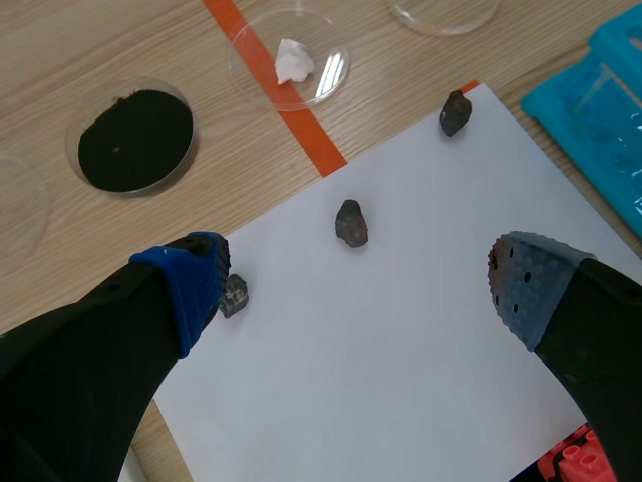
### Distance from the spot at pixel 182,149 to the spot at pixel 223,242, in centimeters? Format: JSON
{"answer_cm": 17.6}

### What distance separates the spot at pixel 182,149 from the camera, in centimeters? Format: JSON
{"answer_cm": 26.9}

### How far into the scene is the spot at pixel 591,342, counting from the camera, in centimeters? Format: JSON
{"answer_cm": 8.3}

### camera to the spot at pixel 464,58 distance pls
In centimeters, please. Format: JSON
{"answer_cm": 28.9}

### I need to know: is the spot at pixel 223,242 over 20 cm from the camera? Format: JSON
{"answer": false}

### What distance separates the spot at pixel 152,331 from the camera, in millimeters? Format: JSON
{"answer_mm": 90}

